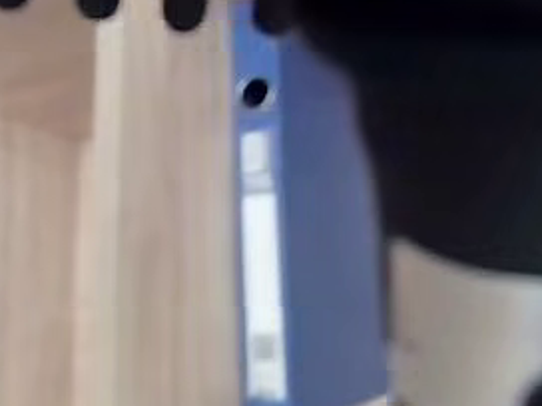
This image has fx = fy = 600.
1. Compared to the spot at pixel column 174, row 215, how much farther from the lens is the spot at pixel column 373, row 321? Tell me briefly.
Close to 16.0 centimeters.
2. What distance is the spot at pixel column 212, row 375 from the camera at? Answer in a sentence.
I'd say 37.5 centimeters.
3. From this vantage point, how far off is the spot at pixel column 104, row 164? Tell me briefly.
Estimated at 31.3 centimeters.
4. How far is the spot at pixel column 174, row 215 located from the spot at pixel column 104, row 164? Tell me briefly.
About 6.0 centimeters apart.
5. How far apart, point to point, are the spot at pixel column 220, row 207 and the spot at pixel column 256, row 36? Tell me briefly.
Estimated: 12.3 centimeters.
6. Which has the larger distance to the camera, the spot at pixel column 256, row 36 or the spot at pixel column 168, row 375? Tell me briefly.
The spot at pixel column 256, row 36.
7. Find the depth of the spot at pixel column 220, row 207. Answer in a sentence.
Its depth is about 40.3 centimeters.
